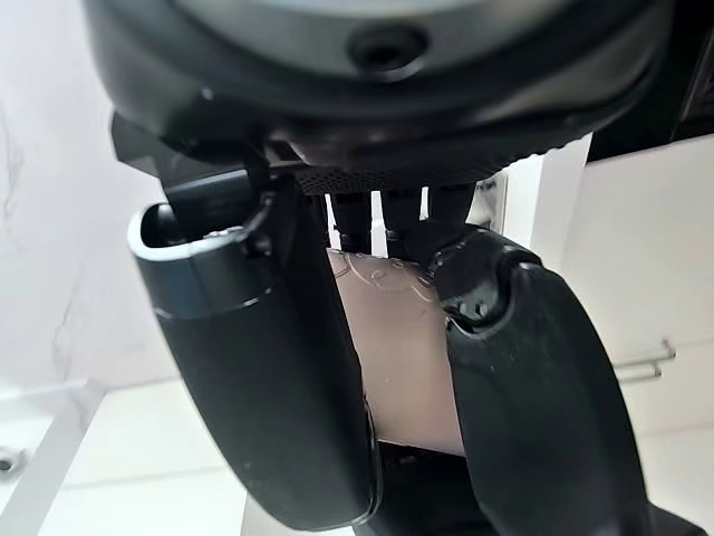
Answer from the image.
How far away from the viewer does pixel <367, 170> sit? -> About 6.4 centimetres.
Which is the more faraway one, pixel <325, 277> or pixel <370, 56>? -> Pixel <325, 277>.
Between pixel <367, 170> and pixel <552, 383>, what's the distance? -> About 5.6 centimetres.
